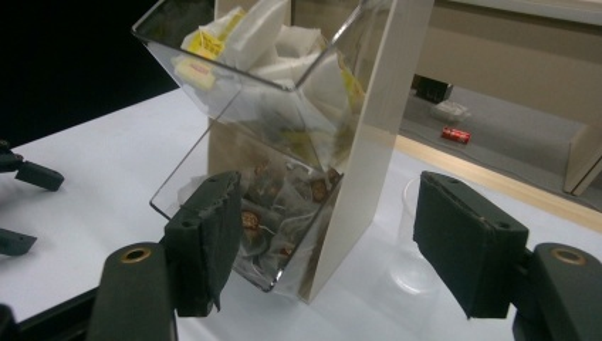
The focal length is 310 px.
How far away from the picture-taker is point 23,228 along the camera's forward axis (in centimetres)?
31.4

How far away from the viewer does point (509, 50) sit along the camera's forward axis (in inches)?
49.12

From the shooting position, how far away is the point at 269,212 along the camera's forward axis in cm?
26.8

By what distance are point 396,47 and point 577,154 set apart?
71.53 inches

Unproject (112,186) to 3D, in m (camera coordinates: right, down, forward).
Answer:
(-0.224, 0.020, 0.366)

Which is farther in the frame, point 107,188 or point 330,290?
point 107,188

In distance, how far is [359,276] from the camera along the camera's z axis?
287mm

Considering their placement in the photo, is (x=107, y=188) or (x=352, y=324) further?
(x=107, y=188)

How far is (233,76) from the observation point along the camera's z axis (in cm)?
14.3

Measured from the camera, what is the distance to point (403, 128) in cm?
172.7

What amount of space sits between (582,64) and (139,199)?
1529 mm

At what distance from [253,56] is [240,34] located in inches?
0.47

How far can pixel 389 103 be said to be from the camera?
0.218 metres

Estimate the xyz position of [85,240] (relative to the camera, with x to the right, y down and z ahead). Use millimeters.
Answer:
(-214, 70, 305)

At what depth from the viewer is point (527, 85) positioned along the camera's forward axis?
127.8 centimetres

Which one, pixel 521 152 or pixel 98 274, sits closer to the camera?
pixel 98 274

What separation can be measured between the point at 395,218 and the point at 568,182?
1.516 m
